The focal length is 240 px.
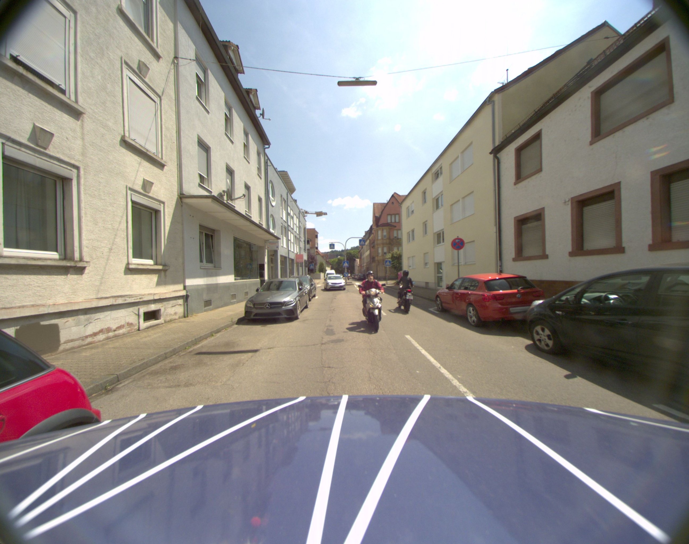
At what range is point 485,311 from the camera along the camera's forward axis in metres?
6.30

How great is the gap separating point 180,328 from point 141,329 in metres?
0.98

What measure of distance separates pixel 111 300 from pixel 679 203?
1292cm

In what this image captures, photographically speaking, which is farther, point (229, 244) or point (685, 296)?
point (229, 244)

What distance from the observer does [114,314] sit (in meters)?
5.73

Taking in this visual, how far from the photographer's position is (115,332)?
5752 mm

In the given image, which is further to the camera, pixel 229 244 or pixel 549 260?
pixel 229 244

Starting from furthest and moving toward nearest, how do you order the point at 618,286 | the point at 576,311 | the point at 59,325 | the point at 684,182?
the point at 684,182
the point at 59,325
the point at 576,311
the point at 618,286

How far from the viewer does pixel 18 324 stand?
397 centimetres

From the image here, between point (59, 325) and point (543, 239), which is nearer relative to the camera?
point (59, 325)

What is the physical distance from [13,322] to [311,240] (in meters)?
70.4

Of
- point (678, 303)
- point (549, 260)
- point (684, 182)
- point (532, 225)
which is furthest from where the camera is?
point (532, 225)

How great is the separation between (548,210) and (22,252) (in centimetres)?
1379

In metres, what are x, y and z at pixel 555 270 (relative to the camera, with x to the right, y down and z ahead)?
(7.05, -0.15, 8.16)

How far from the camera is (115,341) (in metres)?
5.69

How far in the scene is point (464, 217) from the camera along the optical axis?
573 inches

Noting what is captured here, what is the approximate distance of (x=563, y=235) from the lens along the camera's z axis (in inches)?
306

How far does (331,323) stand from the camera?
26.5 ft

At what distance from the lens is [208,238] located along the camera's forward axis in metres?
10.6

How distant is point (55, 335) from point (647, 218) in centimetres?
1301

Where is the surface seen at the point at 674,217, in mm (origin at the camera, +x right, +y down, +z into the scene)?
(7226, -1244, 5314)

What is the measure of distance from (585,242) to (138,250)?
532 inches

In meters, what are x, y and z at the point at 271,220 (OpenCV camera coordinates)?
(-6.12, -4.39, 19.80)
